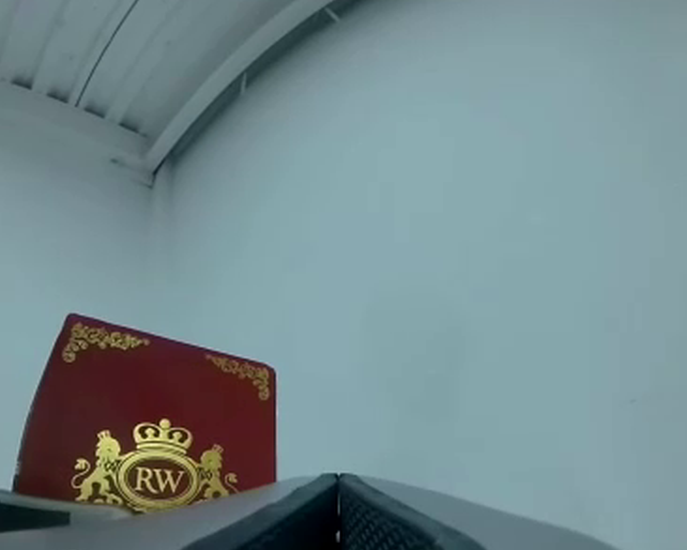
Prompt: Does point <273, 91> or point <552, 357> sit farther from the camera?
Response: point <273, 91>

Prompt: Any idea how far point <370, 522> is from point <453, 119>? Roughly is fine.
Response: 831 millimeters

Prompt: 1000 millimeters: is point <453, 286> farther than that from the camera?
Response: no

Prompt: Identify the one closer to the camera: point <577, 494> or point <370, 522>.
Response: point <370, 522>

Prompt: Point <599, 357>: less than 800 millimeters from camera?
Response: yes

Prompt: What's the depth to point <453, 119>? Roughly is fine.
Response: 686 millimeters

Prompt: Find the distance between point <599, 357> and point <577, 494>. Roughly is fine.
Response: 256 millimeters

